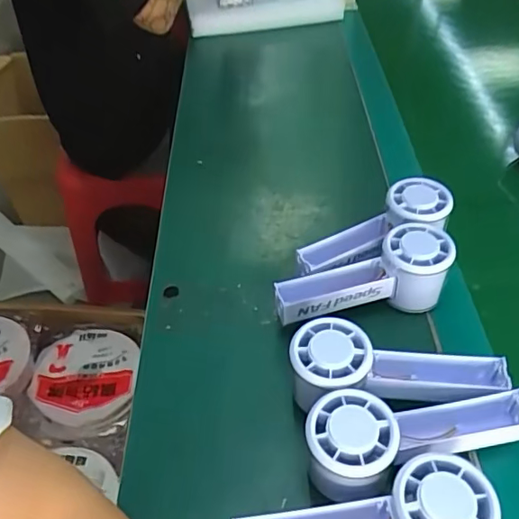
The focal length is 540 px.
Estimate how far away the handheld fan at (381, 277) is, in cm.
46.7
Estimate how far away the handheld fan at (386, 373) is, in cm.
40.2
